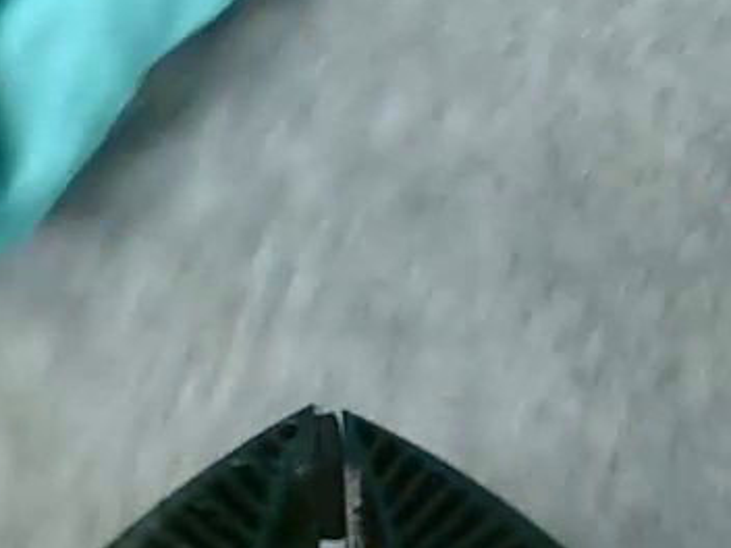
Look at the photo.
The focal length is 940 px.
how far is it pixel [387, 436] to pixel [63, 403]
Measure in centimeters.
Answer:
9.1 centimetres
how far is it pixel [57, 158] to pixel [119, 212]
Measure in centimeters.
Answer:
1.6 centimetres
how far is it pixel [90, 167] to pixel [671, 436]
Measure in centimeters.
Answer:
13.4 centimetres
Estimate how far from the lens pixel [57, 158] is. Measure in centimeters.
Answer:
17.0 centimetres
From the camera, how far is pixel [119, 212] in centimeters?
Answer:
18.1 centimetres
